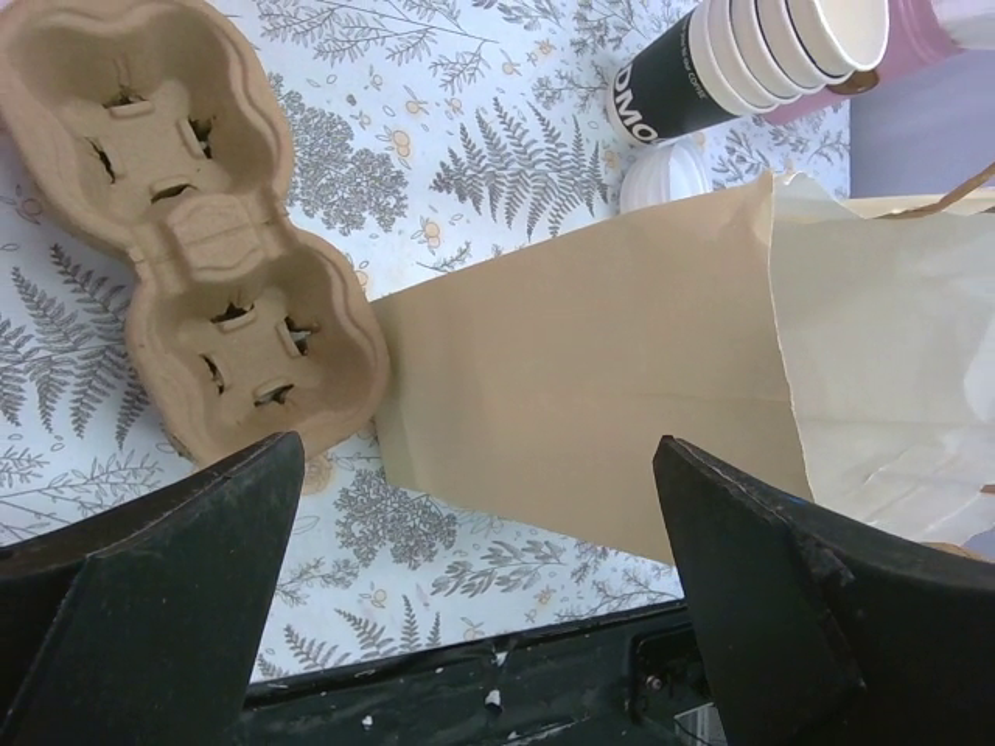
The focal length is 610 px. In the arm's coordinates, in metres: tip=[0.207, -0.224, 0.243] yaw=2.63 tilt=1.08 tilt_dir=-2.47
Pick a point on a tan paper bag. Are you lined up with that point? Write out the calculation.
Tan paper bag: at (551, 358)
Going straight down, the gripper lands at: (248, 436)
Gap right in the picture ≈ 0.060 m
Gap up in the picture ≈ 0.032 m
Picture right, in the arm's axes = (cos(yaw), sin(yaw)) = (cos(2.63), sin(2.63)) = (-0.872, 0.490)
Picture up, in the arm's axes = (-sin(yaw), cos(yaw)) = (-0.490, -0.872)
Move = gap right * picture right + gap up * picture up = 0.060 * (-0.872, 0.490) + 0.032 * (-0.490, -0.872) = (-0.068, 0.001) m
New position = tip + move = (0.207, -0.224) + (-0.068, 0.001) = (0.139, -0.223) m
Distance to move = sqrt((-0.068)^2 + 0.001^2) = 0.068 m
Lined up (within 0.02 m)? 0.068 >= 0.02, so no
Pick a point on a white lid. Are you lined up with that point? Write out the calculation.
White lid: at (669, 171)
Going straight down, the gripper lands at: (248, 436)
Gap right in the picture ≈ 0.269 m
Gap up in the picture ≈ 0.191 m
Picture right, in the arm's axes = (cos(yaw), sin(yaw)) = (cos(2.63), sin(2.63)) = (-0.872, 0.490)
Picture up, in the arm's axes = (-sin(yaw), cos(yaw)) = (-0.490, -0.872)
Move = gap right * picture right + gap up * picture up = 0.269 * (-0.872, 0.490) + 0.191 * (-0.490, -0.872) = (-0.328, -0.035) m
New position = tip + move = (0.207, -0.224) + (-0.328, -0.035) = (-0.121, -0.259) m
Distance to move = sqrt((-0.328)^2 + (-0.035)^2) = 0.330 m
Lined up (within 0.02 m)? 0.330 >= 0.02, so no
